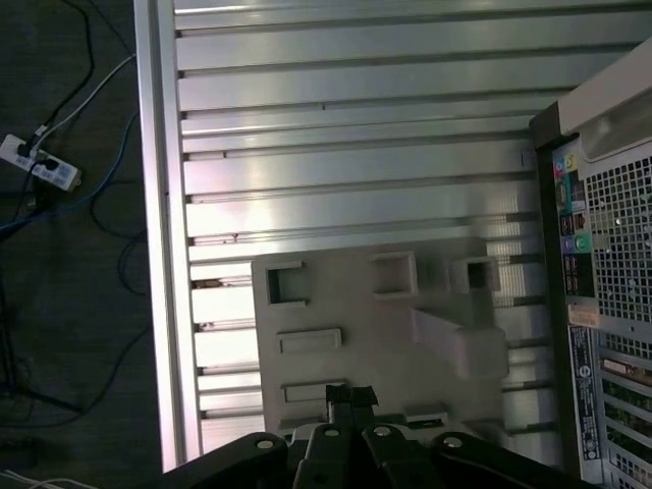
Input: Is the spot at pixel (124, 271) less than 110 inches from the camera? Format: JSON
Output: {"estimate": true}
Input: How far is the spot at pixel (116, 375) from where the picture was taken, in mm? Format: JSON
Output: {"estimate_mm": 1188}
